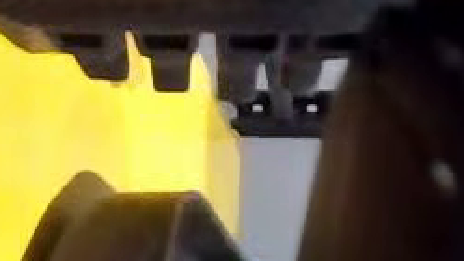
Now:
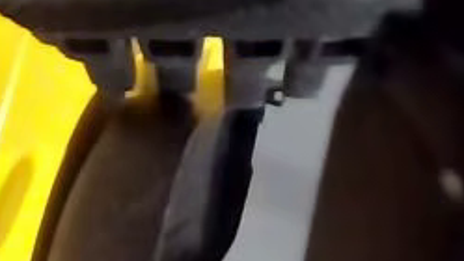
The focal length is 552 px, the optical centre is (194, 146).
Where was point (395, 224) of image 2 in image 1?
on the gripper
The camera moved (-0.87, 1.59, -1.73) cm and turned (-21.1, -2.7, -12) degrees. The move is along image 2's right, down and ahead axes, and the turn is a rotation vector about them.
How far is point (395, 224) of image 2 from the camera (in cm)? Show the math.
Same point in image 1: it moves with the camera, so can't triangulate
Depth ≈ 4.9 cm
